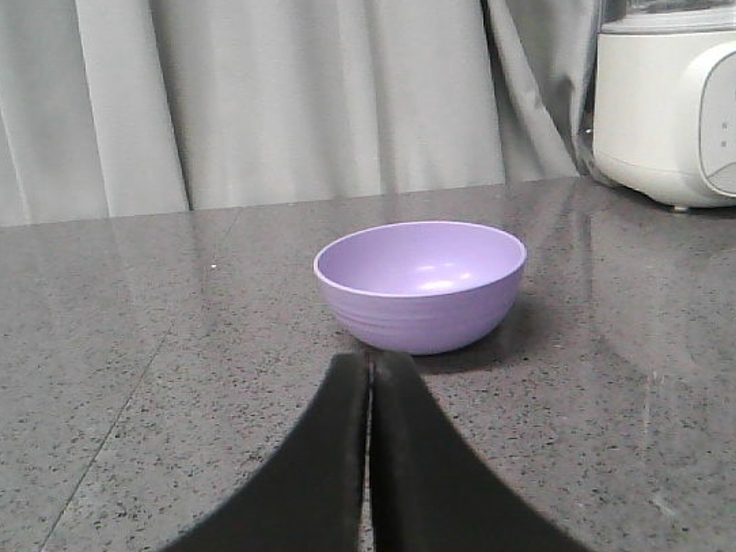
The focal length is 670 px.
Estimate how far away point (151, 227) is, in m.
0.739
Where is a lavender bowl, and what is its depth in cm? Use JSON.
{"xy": [402, 306], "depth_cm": 36.8}
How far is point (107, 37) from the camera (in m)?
0.731
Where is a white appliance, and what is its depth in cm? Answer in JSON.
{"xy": [701, 105], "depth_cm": 57.0}
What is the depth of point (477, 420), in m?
0.342
